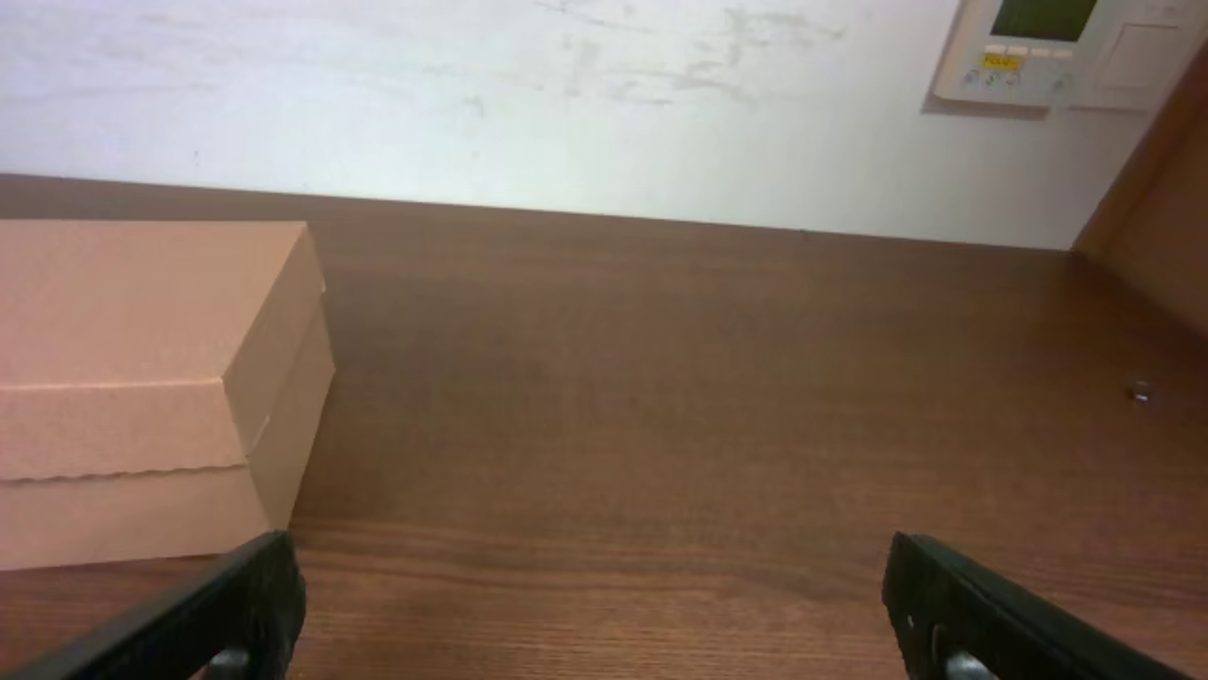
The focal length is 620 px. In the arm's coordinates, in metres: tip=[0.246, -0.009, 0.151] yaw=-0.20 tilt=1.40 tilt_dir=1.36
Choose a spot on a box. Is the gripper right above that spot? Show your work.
Box: pixel (165, 352)
Where the gripper would land: below the picture
Error right in the picture ≈ -0.156 m
Error up in the picture ≈ 0.122 m
Picture right, in the arm's axes = (cos(yaw), sin(yaw)) = (cos(-0.20), sin(-0.20)) = (0.980, -0.199)
Picture up, in the arm's axes = (-sin(yaw), cos(yaw)) = (0.199, 0.980)
Move = error right · picture right + error up · picture up = -0.156 · (0.980, -0.199) + 0.122 · (0.199, 0.980) = (-0.129, 0.151) m
Goal = tip + move = (0.246, -0.009) + (-0.129, 0.151) = (0.117, 0.142) m
Length of the move = √((-0.129)² + 0.151²) = 0.199 m
Lined up (within 0.02 m)? 0.199 ≥ 0.02, so no
